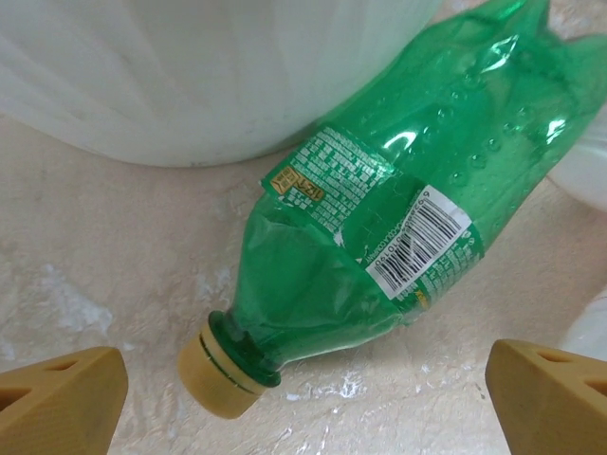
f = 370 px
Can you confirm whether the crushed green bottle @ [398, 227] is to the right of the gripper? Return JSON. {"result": true}
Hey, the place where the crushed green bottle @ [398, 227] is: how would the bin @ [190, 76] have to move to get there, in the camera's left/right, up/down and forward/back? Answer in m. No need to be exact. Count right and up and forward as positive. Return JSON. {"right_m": 0.05, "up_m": -0.03, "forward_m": 0.03}
